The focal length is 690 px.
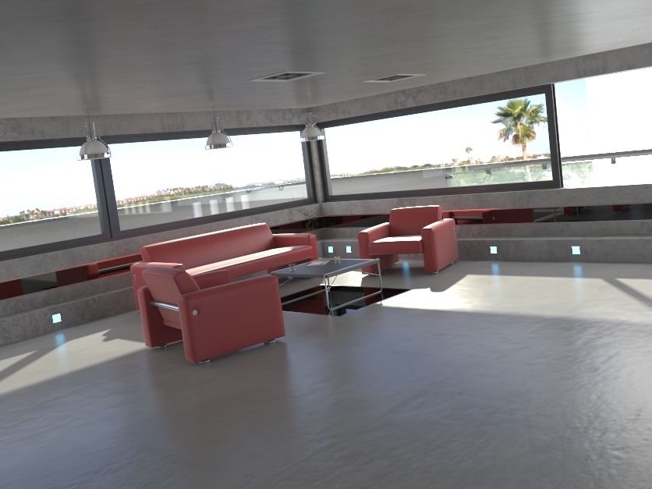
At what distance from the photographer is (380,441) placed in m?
4.31

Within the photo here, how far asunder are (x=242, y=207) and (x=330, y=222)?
1.85 metres

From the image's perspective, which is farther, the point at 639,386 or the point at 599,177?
the point at 599,177

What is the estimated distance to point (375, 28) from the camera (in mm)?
4846

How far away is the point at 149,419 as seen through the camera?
523 cm

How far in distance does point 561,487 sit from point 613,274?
17.5 feet

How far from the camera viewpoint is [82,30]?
3903 mm

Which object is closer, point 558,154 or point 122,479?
point 122,479

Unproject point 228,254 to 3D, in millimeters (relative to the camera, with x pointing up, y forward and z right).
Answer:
(-147, 10283, -1431)

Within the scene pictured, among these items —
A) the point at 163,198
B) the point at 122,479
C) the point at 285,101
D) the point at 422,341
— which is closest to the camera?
the point at 122,479

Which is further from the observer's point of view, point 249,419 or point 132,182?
point 132,182

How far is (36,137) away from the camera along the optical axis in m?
9.13

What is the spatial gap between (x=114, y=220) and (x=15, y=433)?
5069mm

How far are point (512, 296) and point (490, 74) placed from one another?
13.0 ft

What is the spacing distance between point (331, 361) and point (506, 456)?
244cm

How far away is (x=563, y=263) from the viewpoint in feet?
30.5

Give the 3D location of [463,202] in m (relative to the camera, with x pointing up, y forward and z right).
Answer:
(0.67, 10.84, 2.18)

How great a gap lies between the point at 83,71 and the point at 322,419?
3.15 metres

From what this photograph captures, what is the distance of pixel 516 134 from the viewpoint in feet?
33.5

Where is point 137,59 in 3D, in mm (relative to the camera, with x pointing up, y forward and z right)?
(1348, 5048, -1372)

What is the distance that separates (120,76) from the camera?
5.78 meters

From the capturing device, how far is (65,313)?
909cm

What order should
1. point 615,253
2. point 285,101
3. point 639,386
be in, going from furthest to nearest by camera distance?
point 285,101 > point 615,253 > point 639,386
